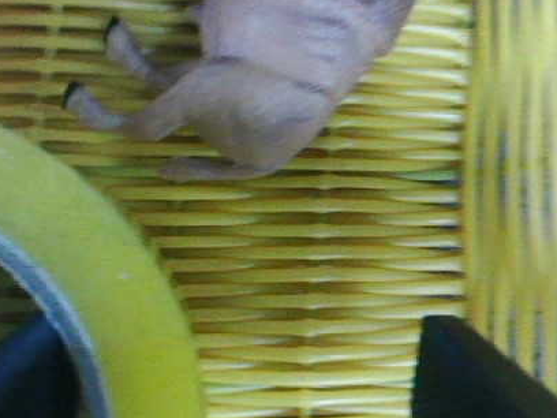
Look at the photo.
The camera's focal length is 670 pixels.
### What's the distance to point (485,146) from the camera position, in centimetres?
16.0cm.

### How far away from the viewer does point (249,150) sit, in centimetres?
14.5cm.

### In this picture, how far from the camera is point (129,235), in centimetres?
10.0cm.

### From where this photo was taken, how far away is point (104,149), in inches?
6.1in.

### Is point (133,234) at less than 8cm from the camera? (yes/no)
No.

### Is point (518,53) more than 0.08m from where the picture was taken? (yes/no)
Yes.

